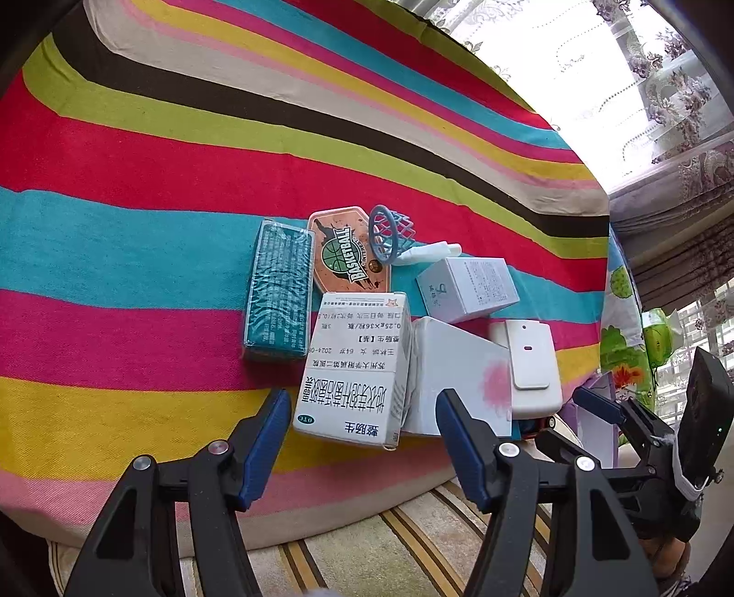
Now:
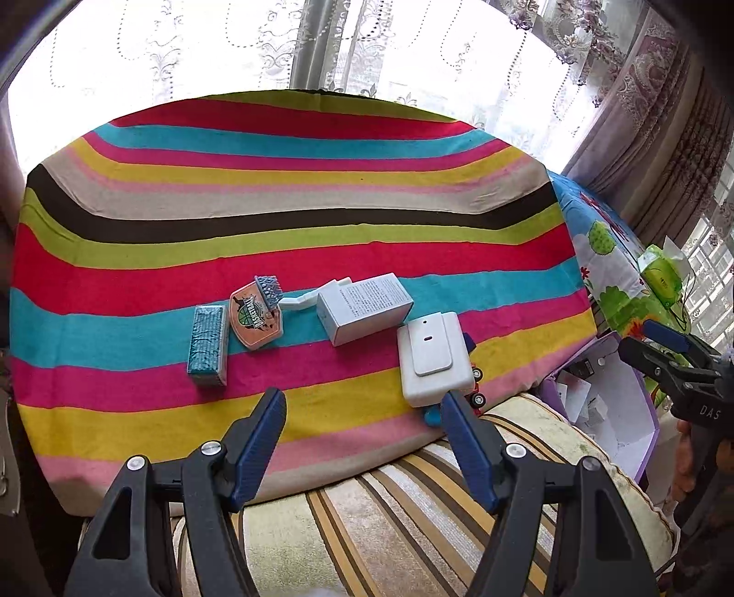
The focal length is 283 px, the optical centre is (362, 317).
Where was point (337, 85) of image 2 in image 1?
[446, 25]
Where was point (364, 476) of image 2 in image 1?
[440, 491]
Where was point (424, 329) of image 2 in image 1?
[523, 335]
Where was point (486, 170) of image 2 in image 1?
[555, 175]
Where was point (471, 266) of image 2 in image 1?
[534, 268]
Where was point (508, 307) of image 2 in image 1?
[556, 322]
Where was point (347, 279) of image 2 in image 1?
[458, 247]
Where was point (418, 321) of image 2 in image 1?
[517, 323]
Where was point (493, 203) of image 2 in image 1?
[552, 209]
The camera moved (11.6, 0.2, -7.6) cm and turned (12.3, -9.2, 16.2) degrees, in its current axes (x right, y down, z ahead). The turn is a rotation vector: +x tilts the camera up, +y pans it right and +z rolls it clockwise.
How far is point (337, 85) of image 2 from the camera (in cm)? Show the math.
Match in image 1: (446, 25)
Lens distortion: too large to triangulate
Depth by eye: about 47.0 cm
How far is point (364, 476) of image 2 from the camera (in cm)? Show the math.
Match in image 1: (440, 491)
Lens distortion: too large to triangulate
Depth by eye: about 20.5 cm
